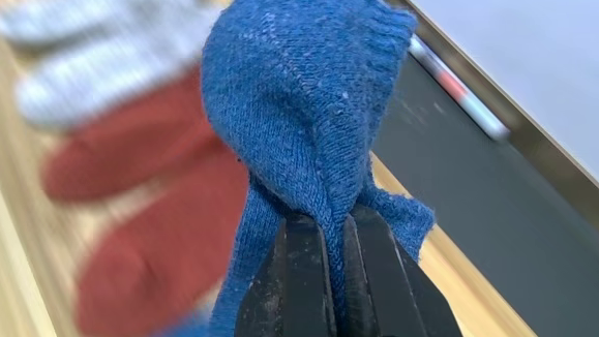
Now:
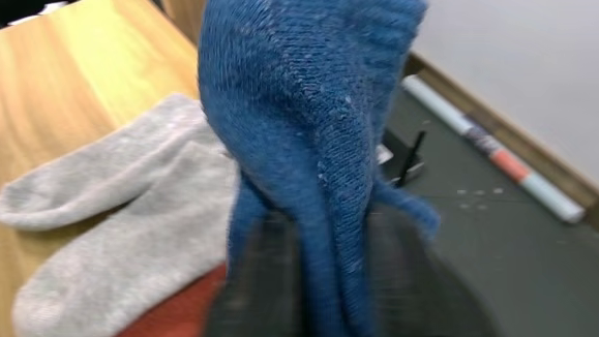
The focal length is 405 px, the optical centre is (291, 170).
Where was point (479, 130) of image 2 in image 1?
[427, 51]
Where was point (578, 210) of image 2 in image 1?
[504, 130]
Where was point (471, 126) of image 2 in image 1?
[421, 46]
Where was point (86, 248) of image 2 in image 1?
[68, 58]
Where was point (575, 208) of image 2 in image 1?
[502, 128]
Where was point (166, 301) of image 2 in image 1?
[130, 97]
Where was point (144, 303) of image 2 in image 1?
[114, 96]
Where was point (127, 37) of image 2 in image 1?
out of view
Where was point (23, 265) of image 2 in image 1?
[14, 73]
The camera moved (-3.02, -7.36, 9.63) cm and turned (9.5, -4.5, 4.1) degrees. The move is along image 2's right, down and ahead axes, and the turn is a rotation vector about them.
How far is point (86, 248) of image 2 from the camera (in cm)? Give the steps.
In image 1: (68, 58)
Lens distortion: small
With the camera's turn undone = (68, 58) rotated by (-9.5, 4.5, -4.1) degrees = (109, 144)
Disparity in y = 144 - 248 = -104 px
Pixels from centre = 144 - 170 = -26 px
Depth = (focal length * move down - pixels from centre * move ahead) / disparity = (405 * (-7.36) - (-26) * 9.63) / (-104) = (-2980.8 - (-250.38)) / (-104) = -2730.42 / (-104) = 26.3 cm
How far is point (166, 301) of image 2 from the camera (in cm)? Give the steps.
In image 1: (130, 97)
Lens distortion: small
With the camera's turn undone = (130, 97) rotated by (-9.5, 4.5, -4.1) degrees = (165, 176)
Disparity in y = 176 - 301 = -125 px
Pixels from centre = 176 - 170 = 6 px
Depth = (focal length * move down - pixels from centre * move ahead) / disparity = (405 * (-7.36) - 6 * 9.63) / (-125) = (-2980.8 - 57.78) / (-125) = -3038.58 / (-125) = 24.3 cm
